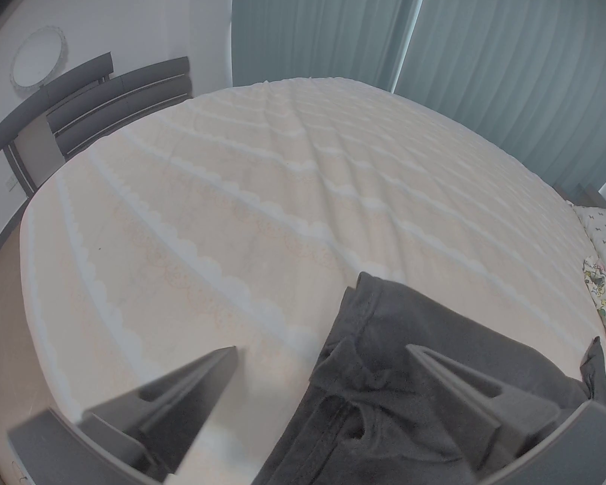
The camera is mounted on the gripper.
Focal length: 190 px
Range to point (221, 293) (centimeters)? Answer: Around 12.5 centimeters
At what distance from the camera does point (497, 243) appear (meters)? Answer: Around 0.189 meters
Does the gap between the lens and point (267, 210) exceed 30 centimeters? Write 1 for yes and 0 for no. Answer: 0
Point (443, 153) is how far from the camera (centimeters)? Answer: Around 34.9 centimeters
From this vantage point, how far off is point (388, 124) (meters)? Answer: Around 0.404 meters
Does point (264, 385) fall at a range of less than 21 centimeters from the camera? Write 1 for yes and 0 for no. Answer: 1
